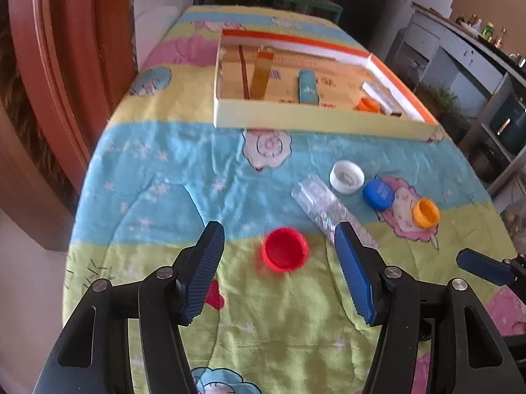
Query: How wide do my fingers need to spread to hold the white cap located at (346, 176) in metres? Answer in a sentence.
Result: The physical width of the white cap located at (346, 176) comes out to 0.033 m.
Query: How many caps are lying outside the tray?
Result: Four caps
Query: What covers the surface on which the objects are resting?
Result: A colourful cloth with cartoon prints
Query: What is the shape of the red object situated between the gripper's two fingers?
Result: The red object is round.
